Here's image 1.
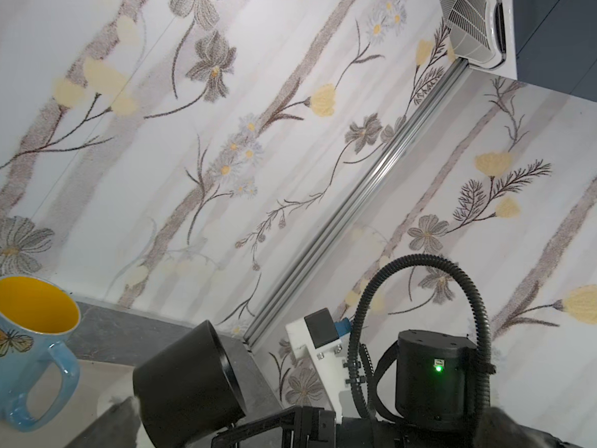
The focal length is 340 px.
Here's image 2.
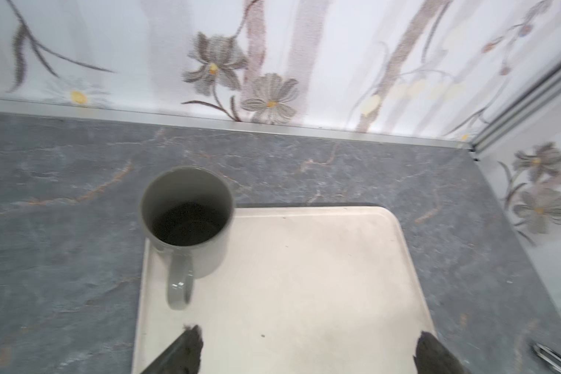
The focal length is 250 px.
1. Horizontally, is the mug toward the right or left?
left
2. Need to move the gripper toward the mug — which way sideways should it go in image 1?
left
